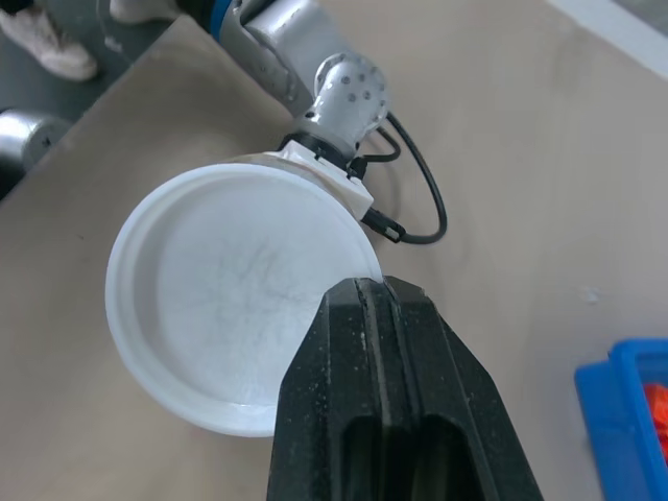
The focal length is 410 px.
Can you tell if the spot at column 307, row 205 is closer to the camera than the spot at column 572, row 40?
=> Yes.
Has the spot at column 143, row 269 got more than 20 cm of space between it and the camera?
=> No.
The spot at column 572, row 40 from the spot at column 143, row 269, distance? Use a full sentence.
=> Going straight from the spot at column 572, row 40 to the spot at column 143, row 269 covers 64.0 cm.
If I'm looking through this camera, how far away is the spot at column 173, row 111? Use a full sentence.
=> The distance from the camera to the spot at column 173, row 111 is 30.1 cm.
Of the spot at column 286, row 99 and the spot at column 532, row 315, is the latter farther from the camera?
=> Yes.
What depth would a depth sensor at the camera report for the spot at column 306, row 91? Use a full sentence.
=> Relative to the camera, the spot at column 306, row 91 sits at a depth of 25.7 cm.
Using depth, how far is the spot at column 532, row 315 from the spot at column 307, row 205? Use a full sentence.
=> The spot at column 532, row 315 and the spot at column 307, row 205 sit about 30.8 cm from each other.
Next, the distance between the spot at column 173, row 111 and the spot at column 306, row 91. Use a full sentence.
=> Measured point to point, the spot at column 173, row 111 and the spot at column 306, row 91 are 11.1 cm apart.
